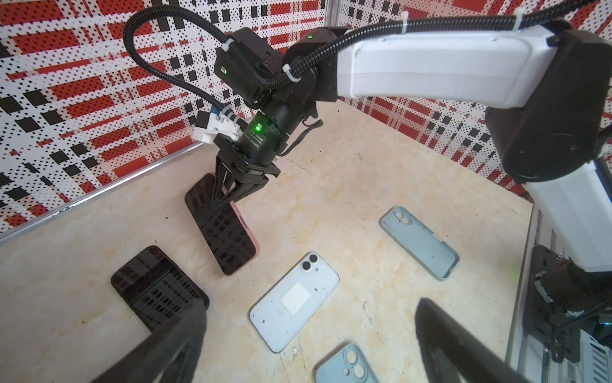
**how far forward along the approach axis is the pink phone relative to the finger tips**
about 24.8cm

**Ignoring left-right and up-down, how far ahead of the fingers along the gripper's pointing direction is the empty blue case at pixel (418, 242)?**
about 28.1cm

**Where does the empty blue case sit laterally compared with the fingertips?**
right 22.3cm

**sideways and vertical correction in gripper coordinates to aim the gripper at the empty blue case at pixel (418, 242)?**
right 22.3cm; down 19.6cm

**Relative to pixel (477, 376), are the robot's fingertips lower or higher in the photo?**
higher

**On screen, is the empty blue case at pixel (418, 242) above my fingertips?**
yes

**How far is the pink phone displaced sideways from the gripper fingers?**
left 14.7cm

